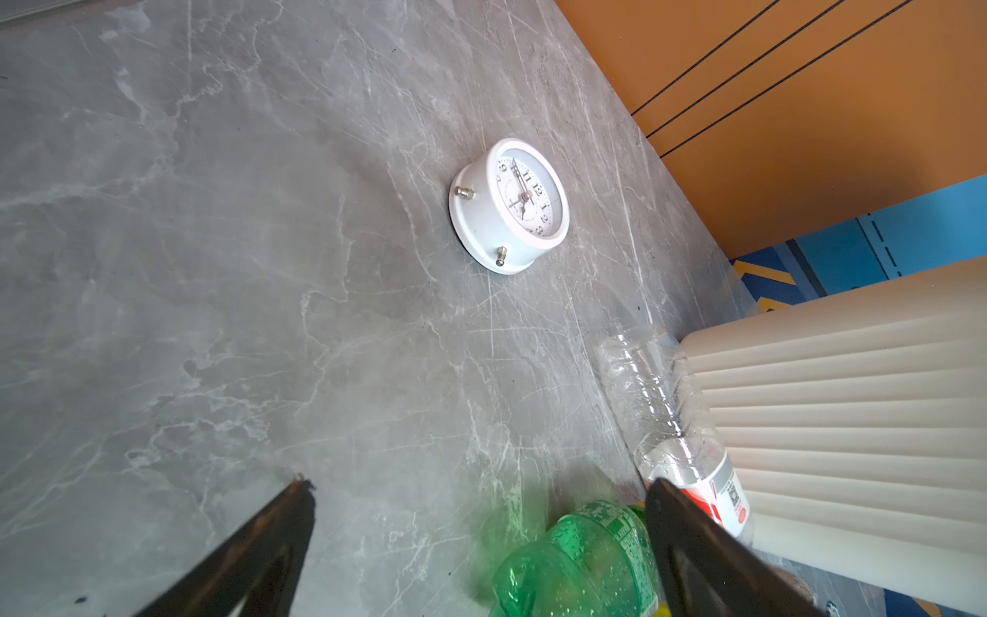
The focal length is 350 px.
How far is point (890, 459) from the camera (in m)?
0.23
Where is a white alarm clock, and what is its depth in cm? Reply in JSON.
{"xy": [509, 206], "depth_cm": 24.3}
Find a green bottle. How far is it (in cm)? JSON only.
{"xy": [584, 573], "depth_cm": 18.2}
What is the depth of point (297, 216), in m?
0.20
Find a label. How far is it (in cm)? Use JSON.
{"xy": [714, 493], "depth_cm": 26.2}
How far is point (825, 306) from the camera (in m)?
0.28
